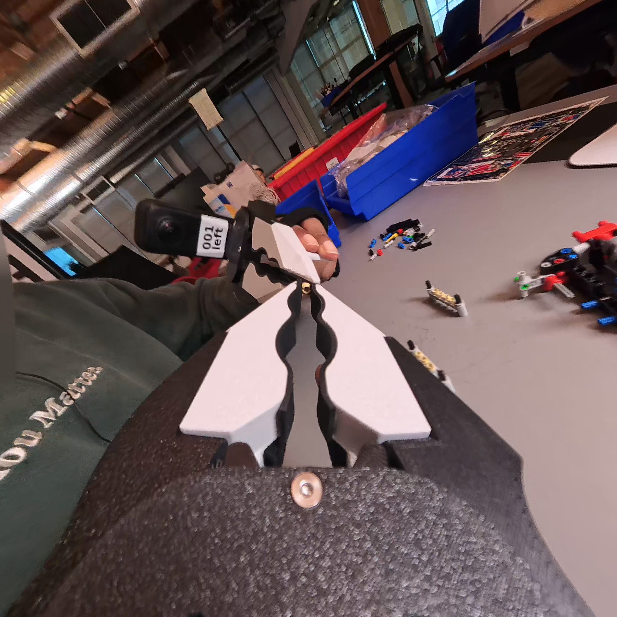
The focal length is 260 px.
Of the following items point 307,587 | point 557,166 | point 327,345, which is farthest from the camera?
point 557,166

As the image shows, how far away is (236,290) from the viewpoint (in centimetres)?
25.5

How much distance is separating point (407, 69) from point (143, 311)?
15.889ft

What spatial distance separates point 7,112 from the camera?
256.8cm

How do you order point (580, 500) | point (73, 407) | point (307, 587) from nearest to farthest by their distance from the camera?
point (307, 587) → point (580, 500) → point (73, 407)

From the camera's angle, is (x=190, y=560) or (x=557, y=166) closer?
(x=190, y=560)

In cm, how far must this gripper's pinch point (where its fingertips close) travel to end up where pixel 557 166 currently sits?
38.9

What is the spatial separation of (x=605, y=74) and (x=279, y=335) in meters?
2.303

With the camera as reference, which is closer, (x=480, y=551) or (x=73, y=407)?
(x=480, y=551)

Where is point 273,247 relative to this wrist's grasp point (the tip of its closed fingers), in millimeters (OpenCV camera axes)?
(-25, -28, 30)

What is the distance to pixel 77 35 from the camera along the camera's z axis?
2376 millimetres

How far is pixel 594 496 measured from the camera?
123 millimetres

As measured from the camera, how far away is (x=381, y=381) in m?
0.077

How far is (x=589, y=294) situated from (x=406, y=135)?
0.420m

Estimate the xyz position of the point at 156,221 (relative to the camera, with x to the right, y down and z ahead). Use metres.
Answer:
(-0.128, -0.073, 0.217)

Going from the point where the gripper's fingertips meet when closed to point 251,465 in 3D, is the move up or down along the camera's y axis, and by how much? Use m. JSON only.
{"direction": "down", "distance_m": 0.049}

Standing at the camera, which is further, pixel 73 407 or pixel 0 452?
pixel 73 407

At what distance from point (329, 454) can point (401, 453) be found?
17.5 cm

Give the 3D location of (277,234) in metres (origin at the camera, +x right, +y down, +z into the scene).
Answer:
(-0.022, -0.053, 0.183)

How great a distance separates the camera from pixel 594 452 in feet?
0.437

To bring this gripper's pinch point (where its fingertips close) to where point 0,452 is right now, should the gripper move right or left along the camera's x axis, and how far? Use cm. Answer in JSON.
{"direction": "left", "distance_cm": 21.6}

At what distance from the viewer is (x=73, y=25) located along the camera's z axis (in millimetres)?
2337

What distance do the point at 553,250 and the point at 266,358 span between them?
29.0cm

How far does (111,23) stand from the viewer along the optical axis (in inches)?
95.64

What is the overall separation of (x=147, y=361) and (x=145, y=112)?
581.0cm

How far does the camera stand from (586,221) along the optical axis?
0.784ft

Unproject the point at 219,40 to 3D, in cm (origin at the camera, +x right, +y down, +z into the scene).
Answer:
(-147.3, -441.8, 426.0)
